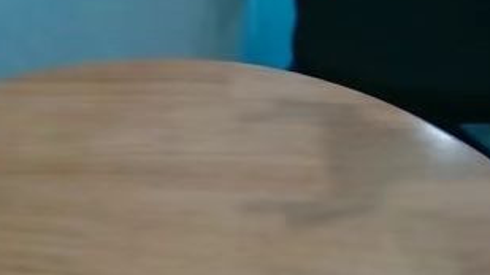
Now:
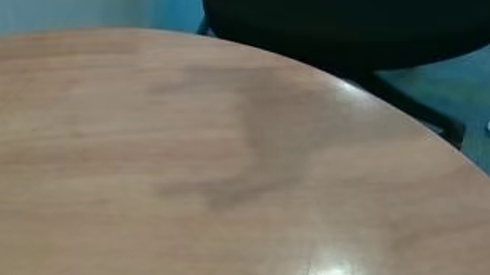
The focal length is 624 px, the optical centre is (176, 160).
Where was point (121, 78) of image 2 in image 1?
[214, 105]
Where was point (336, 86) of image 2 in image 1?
[418, 126]
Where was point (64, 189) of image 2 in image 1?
[157, 199]
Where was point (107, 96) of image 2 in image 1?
[200, 120]
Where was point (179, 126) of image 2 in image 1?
[266, 151]
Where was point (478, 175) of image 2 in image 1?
out of view
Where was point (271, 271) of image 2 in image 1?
out of view
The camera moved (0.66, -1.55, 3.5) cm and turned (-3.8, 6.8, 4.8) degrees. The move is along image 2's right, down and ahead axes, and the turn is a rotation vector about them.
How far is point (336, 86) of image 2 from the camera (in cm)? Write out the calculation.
Match in image 1: (418, 126)
Lens distortion: small
Corrected for the turn = (418, 126) rotated by (3.8, -6.8, -4.8) degrees = (332, 70)
Parallax in y = 70 − 86 = -16 px
Pixels from centre = 70 − 160 = -90 px
Depth = (focal length × move down − pixels from centre × move ahead) / parallax = (624 × (-1.55) − (-90) × 3.5) / (-16) = (-967.2 − (-315)) / (-16) = -652.2 / (-16) = 40.8 cm
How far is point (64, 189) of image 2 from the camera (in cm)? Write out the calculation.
Match in image 1: (157, 199)
Lens distortion: small
Corrected for the turn = (157, 199) rotated by (3.8, -6.8, -4.8) degrees = (84, 162)
Parallax in y = 162 − 189 = -27 px
Pixels from centre = 162 − 160 = 2 px
Depth = (focal length × move down − pixels from centre × move ahead) / parallax = (624 × (-1.55) − 2 × 3.5) / (-27) = (-967.2 − 7) / (-27) = -974.2 / (-27) = 36.1 cm
